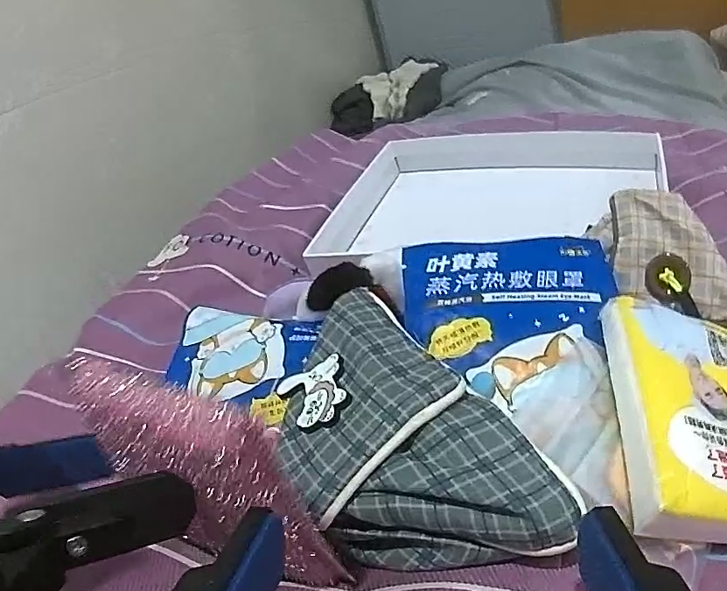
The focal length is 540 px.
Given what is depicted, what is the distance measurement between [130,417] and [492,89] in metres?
0.833

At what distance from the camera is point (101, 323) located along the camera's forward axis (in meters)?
0.352

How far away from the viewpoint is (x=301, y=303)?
10.86 inches

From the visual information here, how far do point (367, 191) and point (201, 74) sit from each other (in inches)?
16.53

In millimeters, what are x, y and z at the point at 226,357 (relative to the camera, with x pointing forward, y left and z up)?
(252, 67, -28)

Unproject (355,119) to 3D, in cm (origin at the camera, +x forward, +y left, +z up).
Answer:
(103.1, 2.2, 35.1)

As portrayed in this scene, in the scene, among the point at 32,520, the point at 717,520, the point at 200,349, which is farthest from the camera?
the point at 200,349

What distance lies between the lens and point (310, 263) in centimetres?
41.2

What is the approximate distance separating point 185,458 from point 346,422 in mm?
53

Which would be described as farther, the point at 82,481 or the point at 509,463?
the point at 82,481

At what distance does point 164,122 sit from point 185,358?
527 mm

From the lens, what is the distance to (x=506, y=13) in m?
1.097

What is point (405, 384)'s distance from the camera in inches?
6.59

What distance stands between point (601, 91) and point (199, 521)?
0.853m

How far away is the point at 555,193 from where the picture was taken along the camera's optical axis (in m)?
0.446

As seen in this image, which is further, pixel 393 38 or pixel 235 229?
pixel 393 38

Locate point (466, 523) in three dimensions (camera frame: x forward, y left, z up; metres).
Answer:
(0.138, -0.028, -0.063)

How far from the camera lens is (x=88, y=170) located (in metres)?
0.570

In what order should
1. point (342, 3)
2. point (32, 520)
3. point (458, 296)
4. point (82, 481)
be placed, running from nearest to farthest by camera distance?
point (32, 520) < point (82, 481) < point (458, 296) < point (342, 3)

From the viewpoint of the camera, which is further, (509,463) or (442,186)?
(442,186)

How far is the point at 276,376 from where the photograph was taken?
0.233 metres

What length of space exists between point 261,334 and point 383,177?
31.1cm

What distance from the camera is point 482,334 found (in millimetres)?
210
